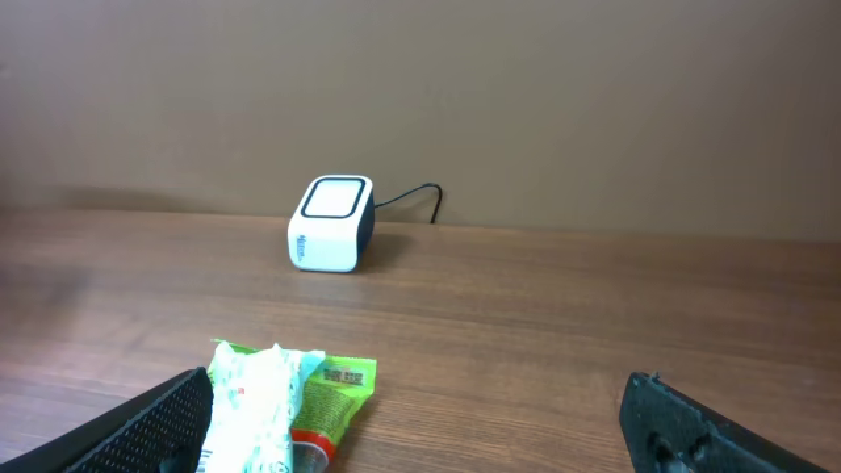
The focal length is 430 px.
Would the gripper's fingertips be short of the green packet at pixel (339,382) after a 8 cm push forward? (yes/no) Yes.
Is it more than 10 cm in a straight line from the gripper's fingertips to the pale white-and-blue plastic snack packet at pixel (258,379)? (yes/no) Yes.
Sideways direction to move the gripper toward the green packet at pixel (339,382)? Left.
